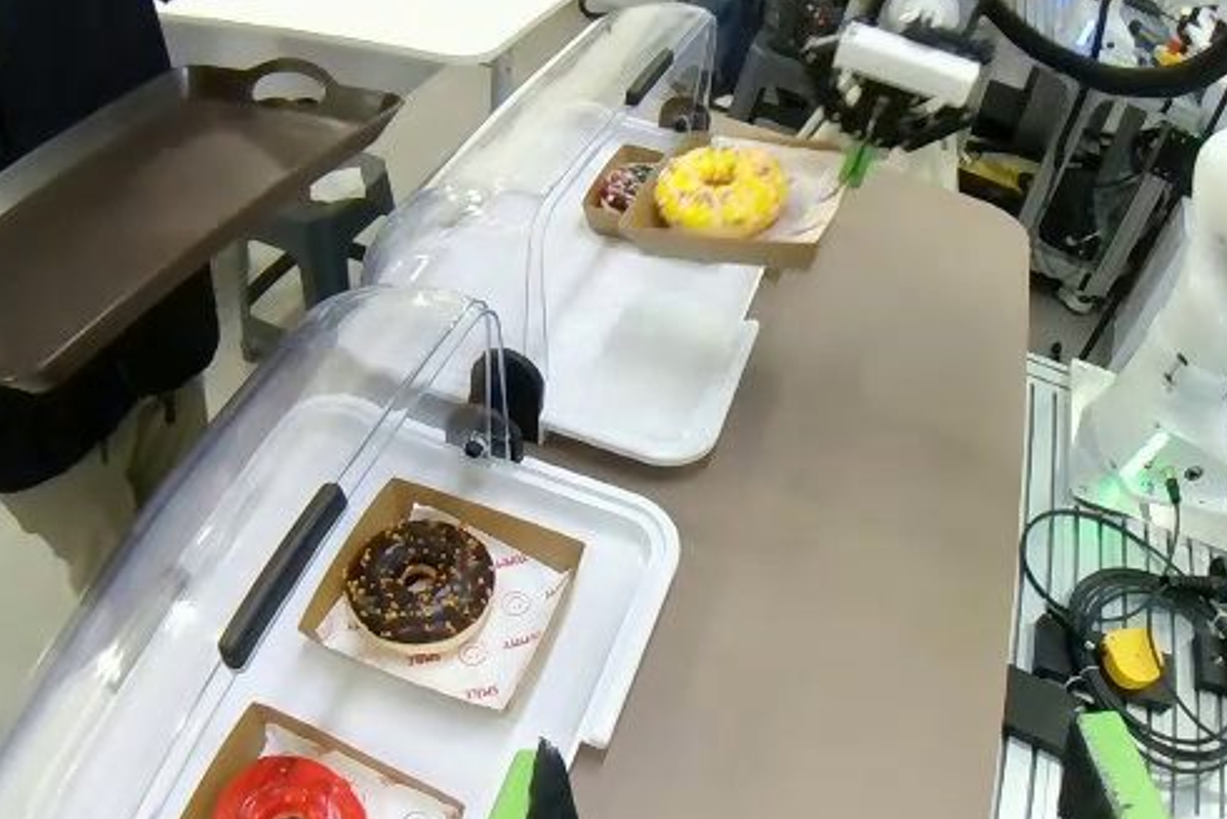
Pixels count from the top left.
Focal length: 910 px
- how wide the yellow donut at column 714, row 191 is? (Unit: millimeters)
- around 92 millimeters
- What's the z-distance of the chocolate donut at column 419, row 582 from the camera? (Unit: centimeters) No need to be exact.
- around 54 centimeters
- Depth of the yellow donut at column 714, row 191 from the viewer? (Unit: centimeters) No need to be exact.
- around 61 centimeters
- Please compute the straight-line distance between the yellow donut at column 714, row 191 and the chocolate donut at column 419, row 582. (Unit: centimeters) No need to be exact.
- around 33 centimeters
